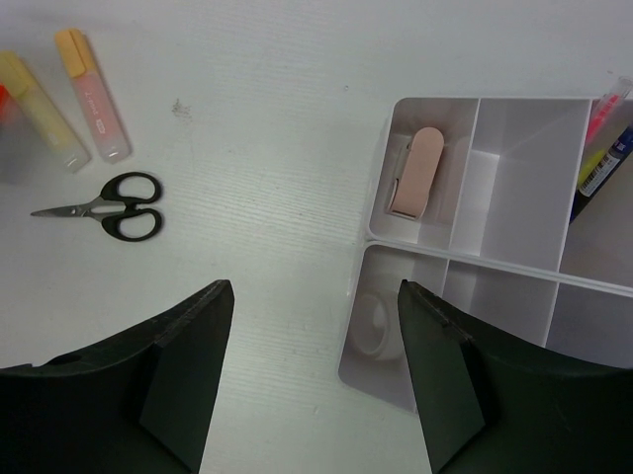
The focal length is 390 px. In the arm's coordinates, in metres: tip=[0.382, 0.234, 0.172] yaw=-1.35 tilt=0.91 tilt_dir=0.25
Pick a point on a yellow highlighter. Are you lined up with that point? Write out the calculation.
Yellow highlighter: at (23, 88)
Where the gripper would land if lowered vertically: (326, 271)
Error right in the picture ≈ -0.251 m
Error up in the picture ≈ 0.155 m
Picture right, in the arm's axes = (cos(yaw), sin(yaw)) = (cos(-1.35), sin(-1.35)) = (0.219, -0.976)
Picture up, in the arm's axes = (-sin(yaw), cos(yaw)) = (0.976, 0.219)
Move = error right × picture right + error up × picture up = -0.251 × (0.219, -0.976) + 0.155 × (0.976, 0.219) = (0.096, 0.279) m
Target = tip + move = (0.382, 0.234) + (0.096, 0.279) = (0.478, 0.513) m
Distance to move = √(0.096² + 0.279²) = 0.295 m
Lined up (within 0.02 m)? 0.295 ≥ 0.02, so no
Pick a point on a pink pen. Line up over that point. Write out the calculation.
Pink pen: at (106, 130)
Where the gripper would land if lowered vertically: (326, 271)
Error right in the picture ≈ -0.183 m
Error up in the picture ≈ 0.118 m
Picture right, in the arm's axes = (cos(yaw), sin(yaw)) = (cos(-1.35), sin(-1.35)) = (0.219, -0.976)
Picture up, in the arm's axes = (-sin(yaw), cos(yaw)) = (0.976, 0.219)
Move = error right × picture right + error up × picture up = -0.183 × (0.219, -0.976) + 0.118 × (0.976, 0.219) = (0.075, 0.204) m
Target = tip + move = (0.382, 0.234) + (0.075, 0.204) = (0.457, 0.438) m
Distance to move = √(0.075² + 0.204²) = 0.217 m
Lined up before moving (within 0.02 m)? 0.217 ≥ 0.02, so no
